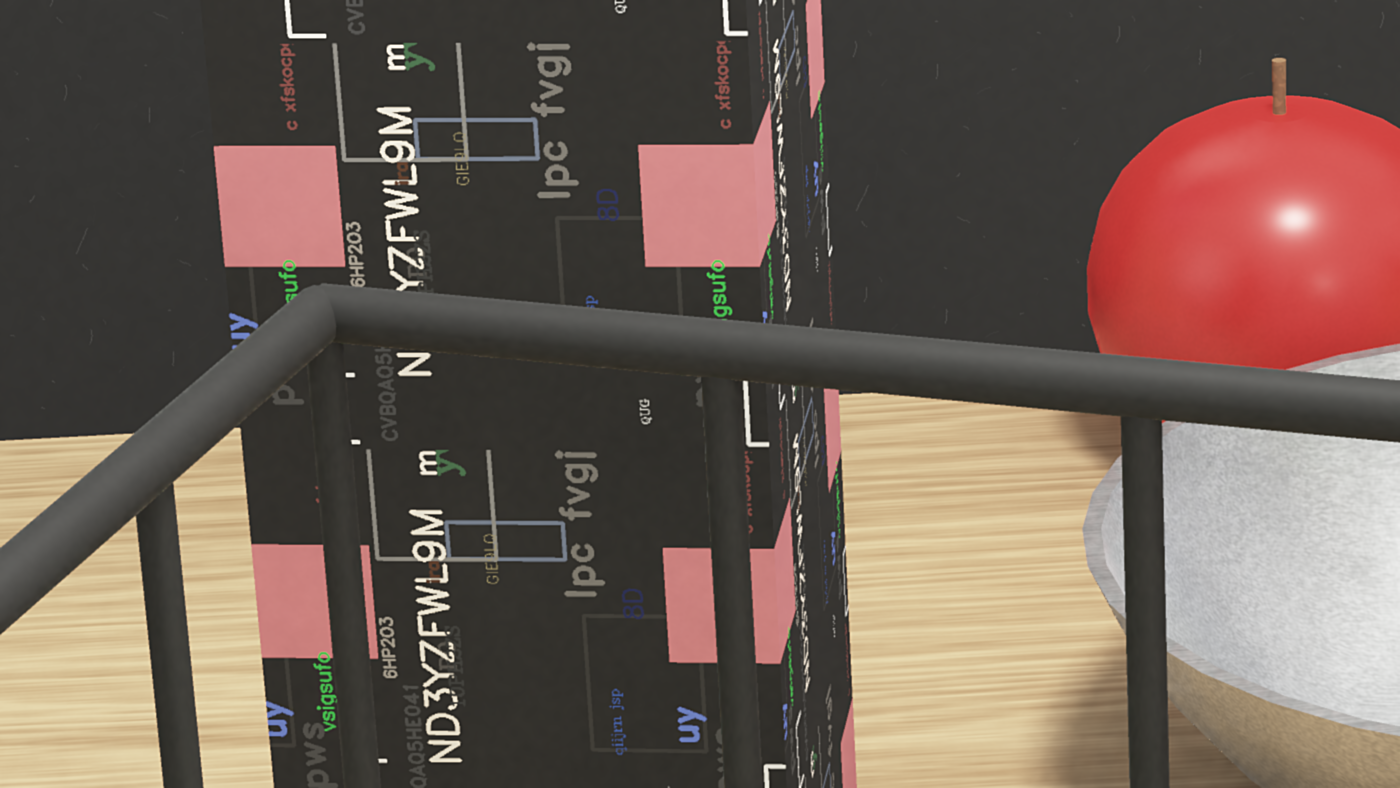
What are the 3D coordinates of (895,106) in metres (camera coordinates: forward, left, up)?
(1.291, -0.048, 0.071)

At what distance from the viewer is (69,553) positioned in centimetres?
55.8

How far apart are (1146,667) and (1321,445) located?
30.0 centimetres

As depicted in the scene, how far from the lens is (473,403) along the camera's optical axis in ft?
2.23

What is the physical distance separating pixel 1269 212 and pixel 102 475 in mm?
407

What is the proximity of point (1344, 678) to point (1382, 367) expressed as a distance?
0.06 m

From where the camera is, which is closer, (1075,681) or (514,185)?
(514,185)

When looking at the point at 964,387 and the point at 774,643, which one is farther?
the point at 774,643

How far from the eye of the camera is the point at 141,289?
4.285ft

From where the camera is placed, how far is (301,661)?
698 millimetres

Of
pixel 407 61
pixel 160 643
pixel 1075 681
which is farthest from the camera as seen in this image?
pixel 1075 681

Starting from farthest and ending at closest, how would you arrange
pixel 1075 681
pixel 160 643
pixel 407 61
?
pixel 1075 681, pixel 407 61, pixel 160 643

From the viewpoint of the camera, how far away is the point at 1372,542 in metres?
0.89

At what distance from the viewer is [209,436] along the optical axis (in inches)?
23.13

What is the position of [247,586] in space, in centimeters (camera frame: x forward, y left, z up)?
(95.0, 8.2, -3.5)

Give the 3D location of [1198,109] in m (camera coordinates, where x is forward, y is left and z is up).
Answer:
(1.293, -0.123, 0.070)

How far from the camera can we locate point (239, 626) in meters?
0.93

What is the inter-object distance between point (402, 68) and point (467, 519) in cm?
6.3

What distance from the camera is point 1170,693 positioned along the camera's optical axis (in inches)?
31.89

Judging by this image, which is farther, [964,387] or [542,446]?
[542,446]

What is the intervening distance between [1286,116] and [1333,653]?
0.412ft

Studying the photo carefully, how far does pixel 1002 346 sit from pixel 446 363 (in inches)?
4.35

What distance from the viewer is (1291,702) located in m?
0.77
